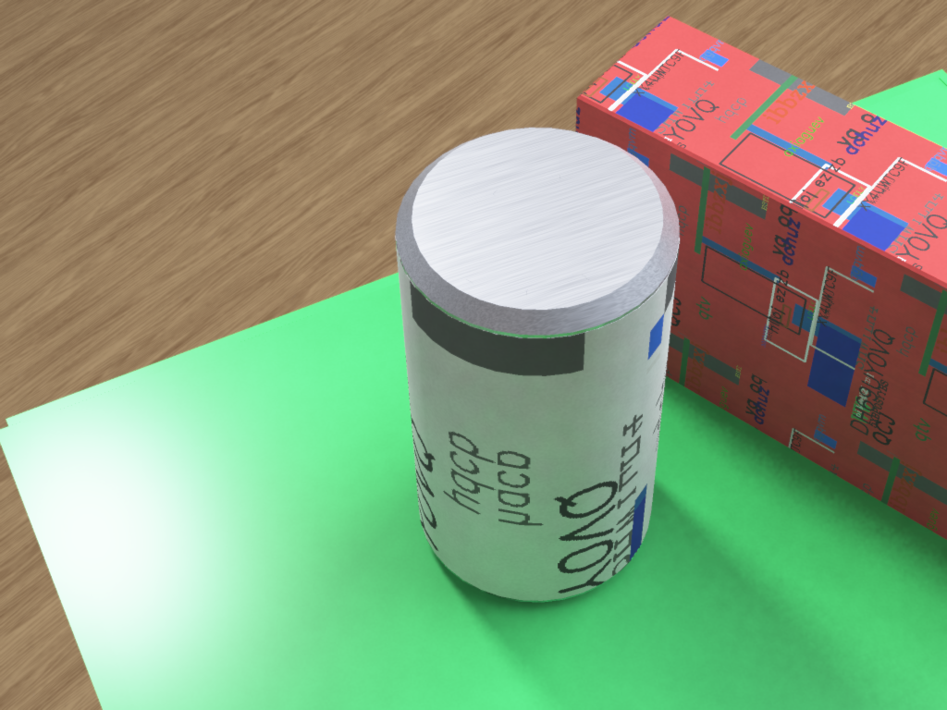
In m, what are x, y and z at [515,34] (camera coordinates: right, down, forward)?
(0.064, -0.485, 2.555)

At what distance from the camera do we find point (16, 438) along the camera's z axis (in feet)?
1.65

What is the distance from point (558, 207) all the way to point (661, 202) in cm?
2.4

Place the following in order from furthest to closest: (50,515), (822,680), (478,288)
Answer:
(50,515) → (822,680) → (478,288)

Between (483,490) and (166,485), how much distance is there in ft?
0.38

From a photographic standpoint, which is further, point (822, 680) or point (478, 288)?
point (822, 680)

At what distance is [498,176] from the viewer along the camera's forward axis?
39.7 centimetres

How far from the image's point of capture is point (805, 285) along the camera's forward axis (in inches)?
17.45

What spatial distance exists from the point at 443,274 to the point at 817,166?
4.55 inches

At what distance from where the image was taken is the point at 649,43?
1.534 ft

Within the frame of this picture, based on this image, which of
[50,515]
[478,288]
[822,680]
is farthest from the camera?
[50,515]

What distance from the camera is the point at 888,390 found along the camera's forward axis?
0.45 m

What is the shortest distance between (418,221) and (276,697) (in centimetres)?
14.1

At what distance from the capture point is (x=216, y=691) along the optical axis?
45.0 centimetres

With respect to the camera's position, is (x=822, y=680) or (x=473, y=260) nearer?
(x=473, y=260)

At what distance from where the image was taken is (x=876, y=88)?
96.90 inches

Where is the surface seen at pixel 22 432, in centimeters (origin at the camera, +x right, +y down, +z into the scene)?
(-13.5, 2.3, 50.5)

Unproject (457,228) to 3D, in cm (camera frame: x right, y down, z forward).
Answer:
(-0.4, -2.9, 38.7)

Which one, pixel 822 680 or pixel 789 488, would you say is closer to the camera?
pixel 822 680

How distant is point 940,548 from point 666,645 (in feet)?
0.28

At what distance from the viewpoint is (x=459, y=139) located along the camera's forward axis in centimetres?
241.4

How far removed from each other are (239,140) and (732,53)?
6.606ft

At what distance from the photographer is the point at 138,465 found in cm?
49.7
